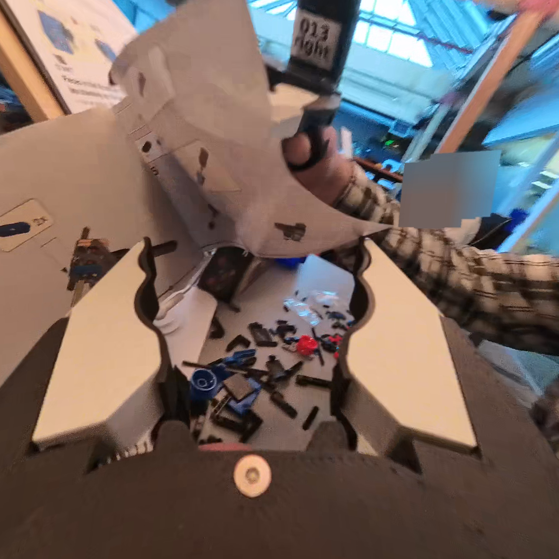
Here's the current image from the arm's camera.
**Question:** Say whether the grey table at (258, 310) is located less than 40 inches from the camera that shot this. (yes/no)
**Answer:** yes

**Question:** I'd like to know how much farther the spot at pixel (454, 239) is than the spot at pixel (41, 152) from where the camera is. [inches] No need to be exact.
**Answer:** 70

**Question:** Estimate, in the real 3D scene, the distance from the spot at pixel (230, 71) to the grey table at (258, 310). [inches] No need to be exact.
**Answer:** 19

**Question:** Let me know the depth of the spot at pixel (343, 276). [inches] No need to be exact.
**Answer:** 36

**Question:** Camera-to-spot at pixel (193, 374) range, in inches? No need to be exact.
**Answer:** 14

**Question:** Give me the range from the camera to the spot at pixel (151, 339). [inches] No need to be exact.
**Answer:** 3

